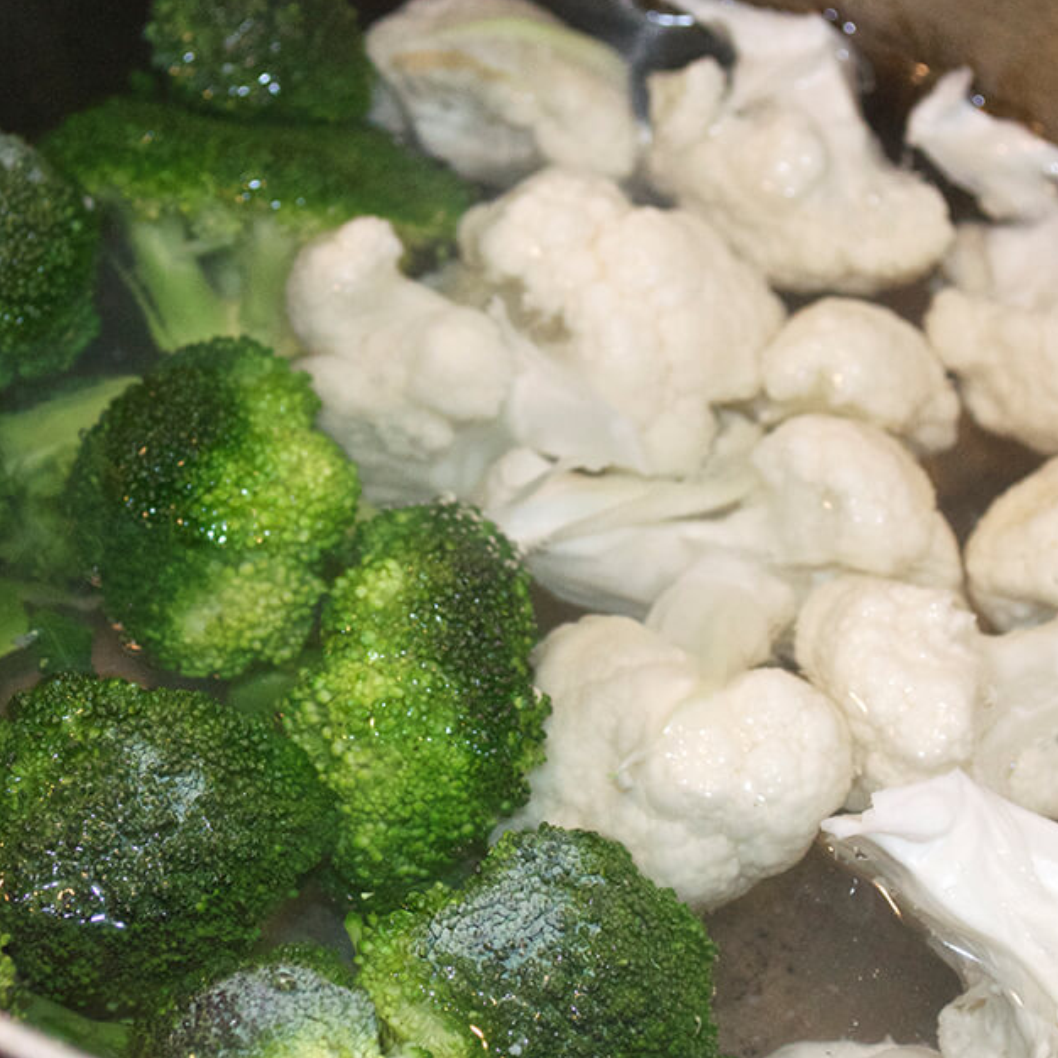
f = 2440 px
Weighing the surface at x=511, y=1050 against the broccoli floret near x=240, y=205 for camera distance, the nearer is the surface at x=511, y=1050.
The z-distance from the camera to the surface at x=1019, y=266 is 400 mm.
Between the surface at x=1019, y=266 and the broccoli floret near x=240, y=205, the distance is 128 mm.
Straight-line distance, the surface at x=465, y=796 to the surface at x=511, y=1050: 37 mm.
The depth at the surface at x=465, y=796 is 329 mm.
Seen from the camera, the surface at x=600, y=419 lies at a depth of 373 mm.
